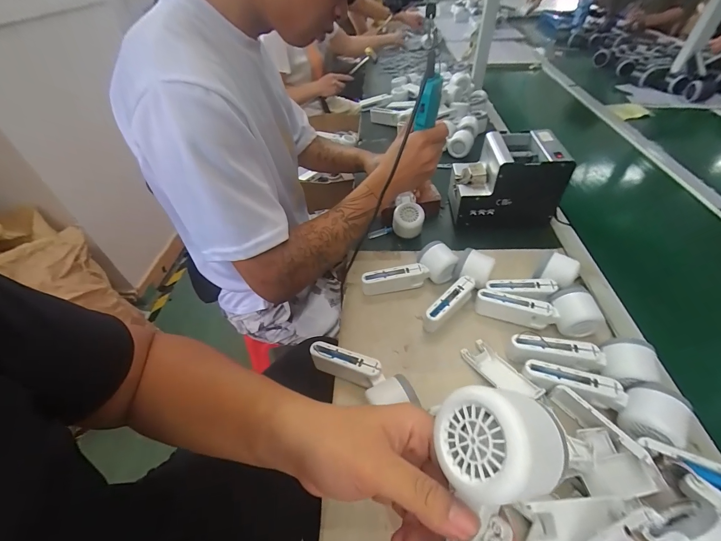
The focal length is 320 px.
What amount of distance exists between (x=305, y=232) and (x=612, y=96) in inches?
57.69

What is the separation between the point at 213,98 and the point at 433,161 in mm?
330

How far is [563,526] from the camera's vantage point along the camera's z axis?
30.4 centimetres

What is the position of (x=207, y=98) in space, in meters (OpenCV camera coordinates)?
(-0.178, -0.200, 0.374)

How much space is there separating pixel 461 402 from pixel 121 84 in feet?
1.809

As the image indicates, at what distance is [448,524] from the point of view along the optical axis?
0.171 metres

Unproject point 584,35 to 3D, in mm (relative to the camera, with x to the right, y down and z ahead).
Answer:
(1045, -1096, 1502)

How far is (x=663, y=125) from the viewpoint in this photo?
1.111m

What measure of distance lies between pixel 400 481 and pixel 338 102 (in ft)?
5.146

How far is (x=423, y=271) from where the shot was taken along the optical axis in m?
0.528

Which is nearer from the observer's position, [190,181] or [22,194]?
[190,181]

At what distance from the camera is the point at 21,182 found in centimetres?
102.9

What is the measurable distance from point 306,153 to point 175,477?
2.239 feet

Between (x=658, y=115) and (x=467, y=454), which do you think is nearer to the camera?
(x=467, y=454)

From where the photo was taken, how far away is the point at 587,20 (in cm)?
164.3

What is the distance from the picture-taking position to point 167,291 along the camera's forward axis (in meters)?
1.533

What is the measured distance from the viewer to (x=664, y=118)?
108.8cm

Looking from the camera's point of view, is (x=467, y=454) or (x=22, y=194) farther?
(x=22, y=194)

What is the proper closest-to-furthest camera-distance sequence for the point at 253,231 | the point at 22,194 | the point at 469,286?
the point at 253,231 < the point at 469,286 < the point at 22,194

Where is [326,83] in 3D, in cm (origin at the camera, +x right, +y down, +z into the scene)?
(-12.9, -69.8, 120.0)

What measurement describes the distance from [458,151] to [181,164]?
0.673m

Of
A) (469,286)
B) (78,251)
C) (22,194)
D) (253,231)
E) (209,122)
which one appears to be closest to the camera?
(209,122)

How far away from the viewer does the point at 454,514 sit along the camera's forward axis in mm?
175
